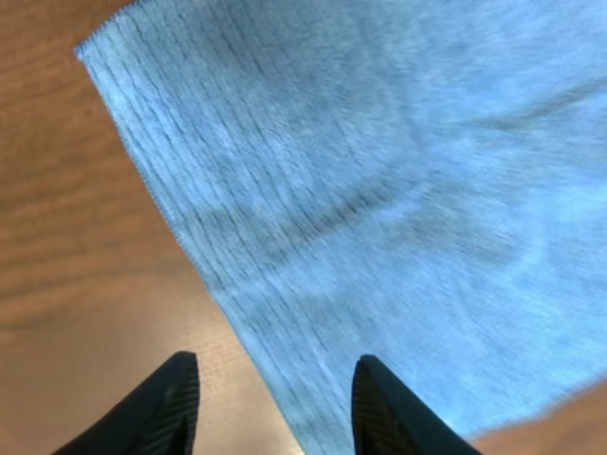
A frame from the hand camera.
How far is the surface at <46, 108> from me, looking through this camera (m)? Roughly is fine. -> Around 0.21 m.
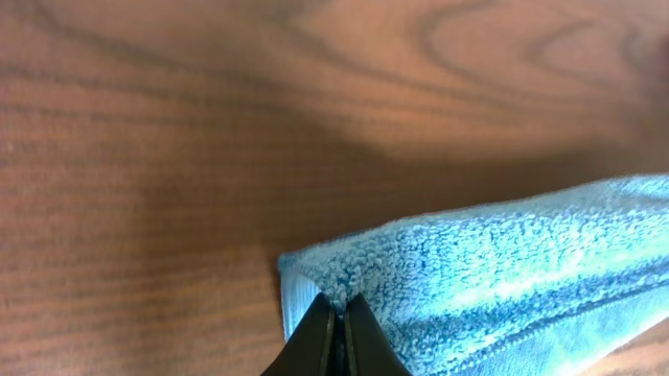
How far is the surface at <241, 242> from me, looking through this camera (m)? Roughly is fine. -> Around 0.15 m.
